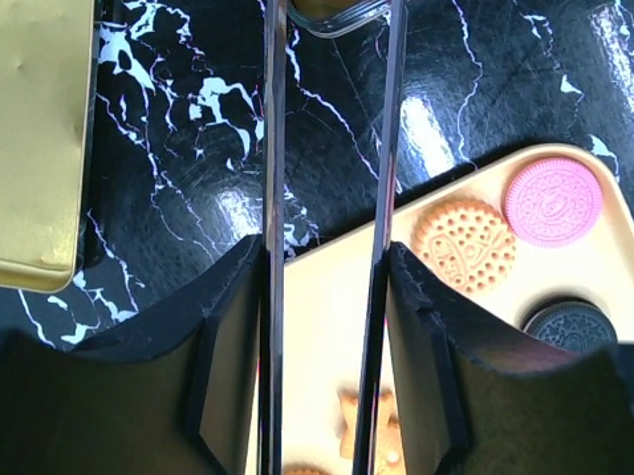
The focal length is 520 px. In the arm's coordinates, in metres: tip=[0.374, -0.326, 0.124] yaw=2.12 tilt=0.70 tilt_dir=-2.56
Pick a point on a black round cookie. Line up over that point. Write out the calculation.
Black round cookie: at (577, 327)
Going straight down, the gripper lands at: (334, 187)
Offset right in the image ≈ 0.120 m
Offset up in the image ≈ -0.065 m
Image right, in the arm's axes = (cos(yaw), sin(yaw)) = (cos(2.12), sin(2.12)) = (-0.522, 0.853)
Image up, in the arm's axes = (-sin(yaw), cos(yaw)) = (-0.853, -0.522)
Move = offset right · image right + offset up · image up = 0.120 · (-0.522, 0.853) + (-0.065) · (-0.853, -0.522) = (-0.007, 0.136) m
Goal = tip + move = (0.374, -0.326) + (-0.007, 0.136) = (0.367, -0.190) m
Distance to move = √((-0.007)² + 0.136²) = 0.136 m
Lined up already (within 0.02 m)? 0.136 ≥ 0.02, so no
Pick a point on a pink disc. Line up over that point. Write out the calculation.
Pink disc: at (553, 199)
Going straight down, the gripper lands at: (334, 187)
Offset right in the image ≈ 0.104 m
Offset up in the image ≈ -0.001 m
Image right, in the arm's axes = (cos(yaw), sin(yaw)) = (cos(2.12), sin(2.12)) = (-0.522, 0.853)
Image up, in the arm's axes = (-sin(yaw), cos(yaw)) = (-0.853, -0.522)
Move = offset right · image right + offset up · image up = 0.104 · (-0.522, 0.853) + (-0.001) · (-0.853, -0.522) = (-0.053, 0.089) m
Goal = tip + move = (0.374, -0.326) + (-0.053, 0.089) = (0.321, -0.237) m
Distance to move = √((-0.053)² + 0.089²) = 0.104 m
Lined up already (within 0.02 m)? 0.104 ≥ 0.02, so no
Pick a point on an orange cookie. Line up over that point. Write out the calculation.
Orange cookie: at (466, 240)
Going straight down, the gripper lands at: (334, 187)
Offset right in the image ≈ 0.064 m
Offset up in the image ≈ -0.023 m
Image right, in the arm's axes = (cos(yaw), sin(yaw)) = (cos(2.12), sin(2.12)) = (-0.522, 0.853)
Image up, in the arm's axes = (-sin(yaw), cos(yaw)) = (-0.853, -0.522)
Move = offset right · image right + offset up · image up = 0.064 · (-0.522, 0.853) + (-0.023) · (-0.853, -0.522) = (-0.014, 0.067) m
Goal = tip + move = (0.374, -0.326) + (-0.014, 0.067) = (0.360, -0.259) m
Distance to move = √((-0.014)² + 0.067²) = 0.068 m
Lined up already (within 0.02 m)? 0.068 ≥ 0.02, so no
